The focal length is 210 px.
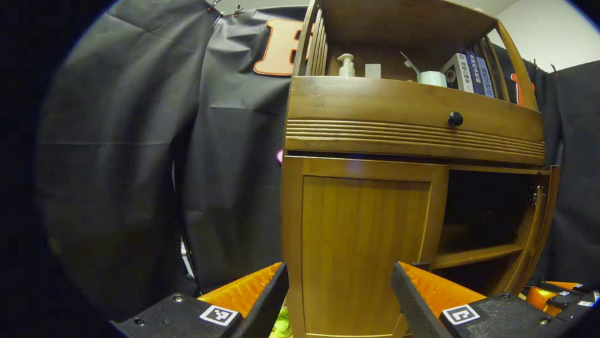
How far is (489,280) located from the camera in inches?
11.77

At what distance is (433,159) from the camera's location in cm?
27.7

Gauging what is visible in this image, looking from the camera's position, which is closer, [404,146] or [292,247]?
[404,146]

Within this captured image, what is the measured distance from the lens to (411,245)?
11.34 inches

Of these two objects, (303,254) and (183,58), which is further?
(183,58)

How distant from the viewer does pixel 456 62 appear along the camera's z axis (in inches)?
16.75

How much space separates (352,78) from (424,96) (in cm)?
12.5

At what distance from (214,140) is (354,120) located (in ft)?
1.550

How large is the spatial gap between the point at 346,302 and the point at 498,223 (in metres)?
0.450

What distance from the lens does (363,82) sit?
11.76 inches

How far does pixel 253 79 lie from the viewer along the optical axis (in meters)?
0.668

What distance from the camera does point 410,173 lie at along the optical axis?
0.282 m

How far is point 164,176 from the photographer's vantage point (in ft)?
1.569

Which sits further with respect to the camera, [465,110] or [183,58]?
[183,58]

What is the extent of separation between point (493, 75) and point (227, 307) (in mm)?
798

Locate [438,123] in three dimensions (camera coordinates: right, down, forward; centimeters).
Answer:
(21.6, -8.5, 27.0)

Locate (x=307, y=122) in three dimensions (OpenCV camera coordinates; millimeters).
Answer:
(10, -82, 314)
